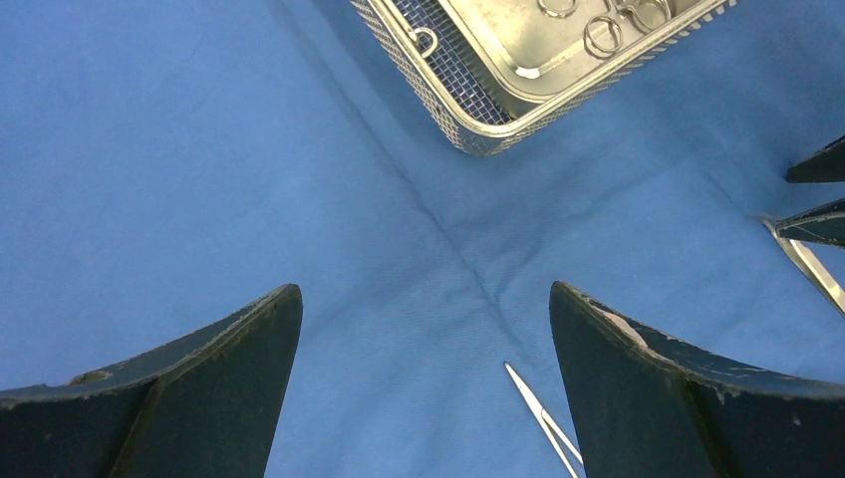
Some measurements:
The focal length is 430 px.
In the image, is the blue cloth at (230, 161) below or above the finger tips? above
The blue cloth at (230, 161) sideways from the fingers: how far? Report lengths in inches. 5.2 left
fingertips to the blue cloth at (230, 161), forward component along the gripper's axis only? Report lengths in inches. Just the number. 5.8
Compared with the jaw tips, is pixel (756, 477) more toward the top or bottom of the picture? bottom
